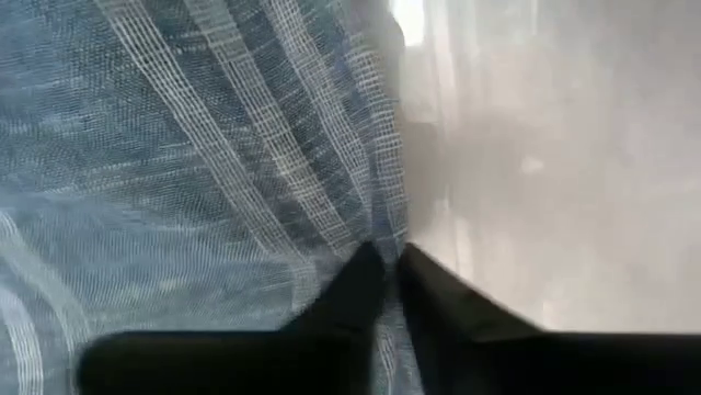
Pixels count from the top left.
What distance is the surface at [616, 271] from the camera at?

127 millimetres

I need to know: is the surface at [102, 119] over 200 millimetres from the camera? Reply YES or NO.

NO

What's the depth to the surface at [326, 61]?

96 millimetres

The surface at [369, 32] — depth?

92 millimetres

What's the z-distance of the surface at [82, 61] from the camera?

90 millimetres

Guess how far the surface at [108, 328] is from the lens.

120 millimetres

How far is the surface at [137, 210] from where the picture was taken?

106 millimetres

